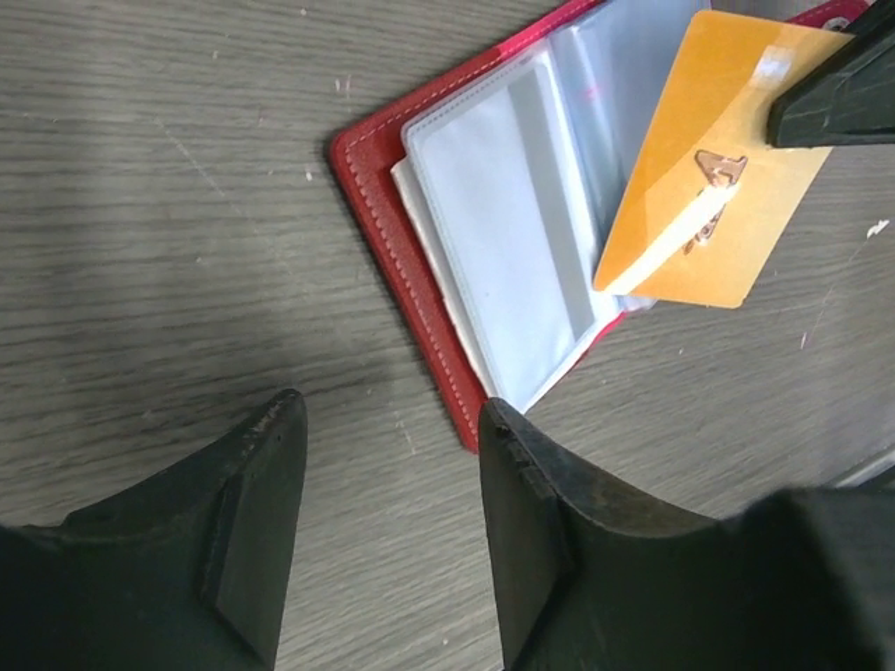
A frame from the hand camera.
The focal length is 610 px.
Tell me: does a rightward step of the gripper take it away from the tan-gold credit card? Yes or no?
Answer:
no
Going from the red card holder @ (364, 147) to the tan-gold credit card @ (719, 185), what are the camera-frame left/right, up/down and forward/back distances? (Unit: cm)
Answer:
right: 10.3; down: 0.1; forward: 3.1
